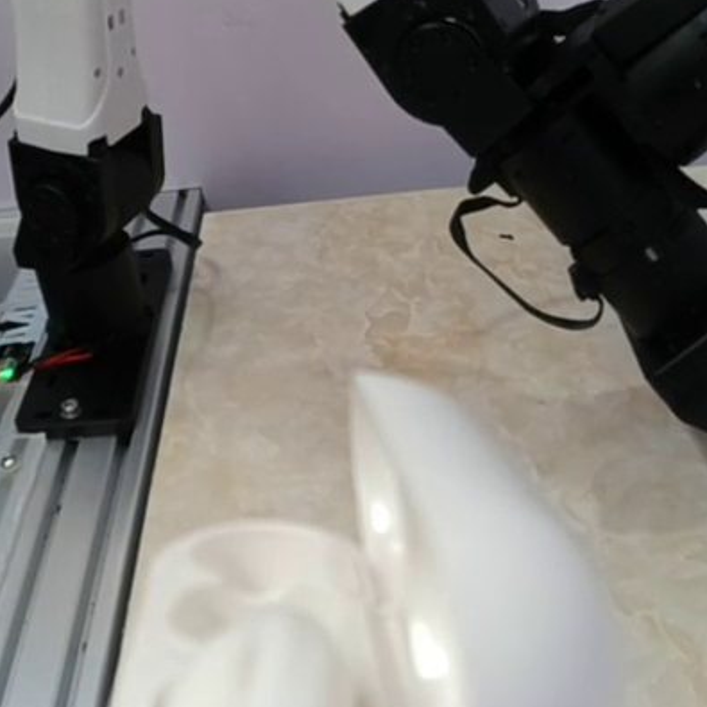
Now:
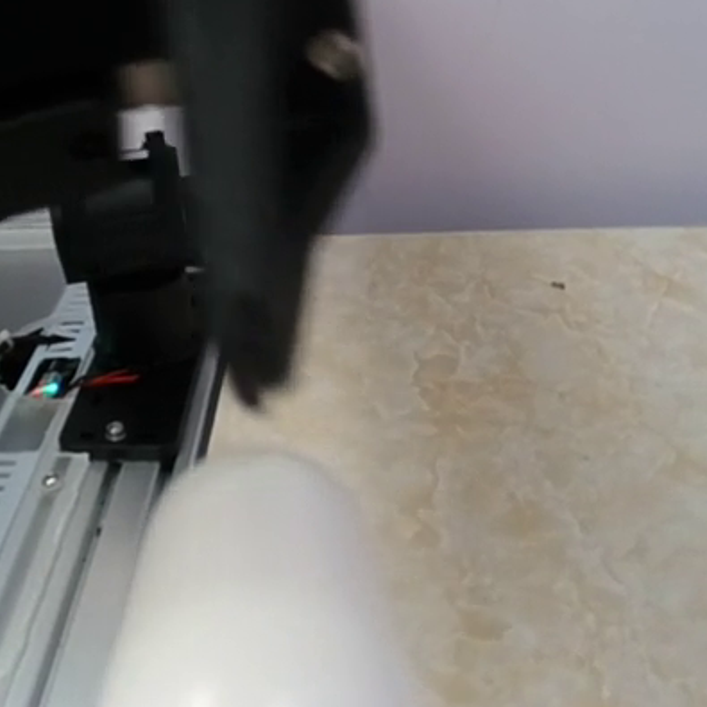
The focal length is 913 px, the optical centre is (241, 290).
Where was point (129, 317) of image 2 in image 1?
[78, 295]
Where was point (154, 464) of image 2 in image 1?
[111, 438]
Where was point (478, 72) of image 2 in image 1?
hidden
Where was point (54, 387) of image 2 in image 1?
[10, 372]
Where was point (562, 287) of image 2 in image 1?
[511, 238]
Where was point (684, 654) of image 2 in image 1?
[648, 586]
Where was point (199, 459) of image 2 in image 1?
[155, 430]
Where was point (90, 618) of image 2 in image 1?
[53, 593]
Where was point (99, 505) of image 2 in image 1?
[58, 483]
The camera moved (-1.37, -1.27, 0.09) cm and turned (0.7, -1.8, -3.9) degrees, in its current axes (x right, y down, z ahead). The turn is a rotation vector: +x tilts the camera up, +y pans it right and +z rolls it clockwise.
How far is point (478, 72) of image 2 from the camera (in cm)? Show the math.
In image 1: hidden, so can't triangulate
Estimated depth ≈ 69.0 cm
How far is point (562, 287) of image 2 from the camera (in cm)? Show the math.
In image 1: (511, 238)
Lens distortion: too large to triangulate
Estimated depth ≈ 62.0 cm
